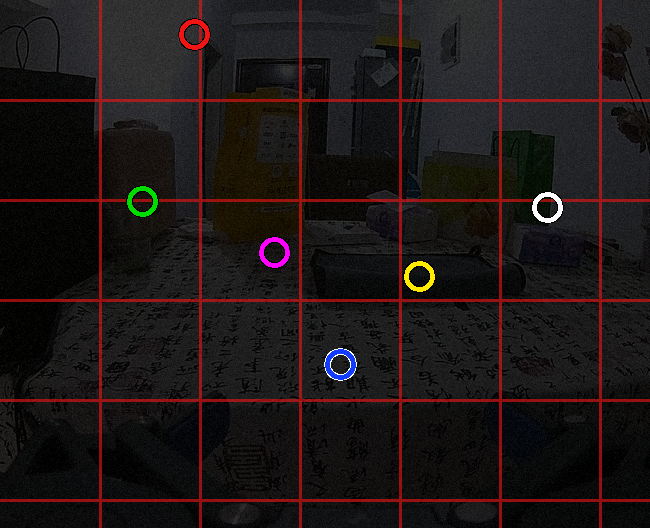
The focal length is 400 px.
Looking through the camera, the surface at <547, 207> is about 851 millimetres away.
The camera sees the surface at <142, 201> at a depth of 706 millimetres.
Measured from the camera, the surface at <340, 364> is 352 millimetres away.
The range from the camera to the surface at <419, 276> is 516 millimetres.
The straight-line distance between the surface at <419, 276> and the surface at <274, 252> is 307 millimetres.
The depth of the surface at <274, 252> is 734 millimetres.
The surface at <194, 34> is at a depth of 3089 millimetres.
